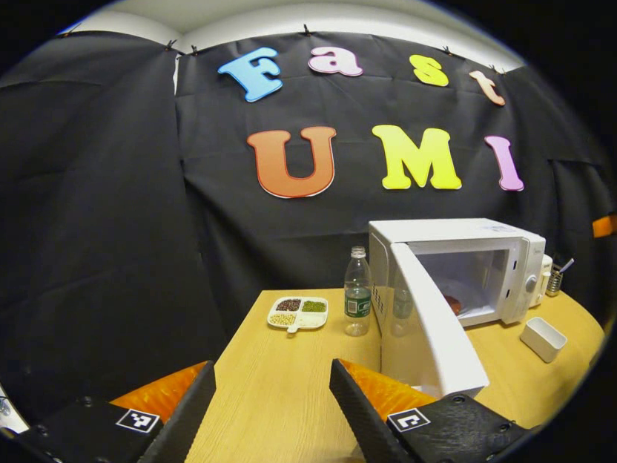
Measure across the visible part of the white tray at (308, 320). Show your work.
Real size ≈ 15.2 cm
Edges: (268, 314), (328, 314)
Size in pixels = 328 - 268 = 60 px
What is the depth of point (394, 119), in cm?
64.2
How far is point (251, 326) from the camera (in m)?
0.569
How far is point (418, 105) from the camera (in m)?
0.602
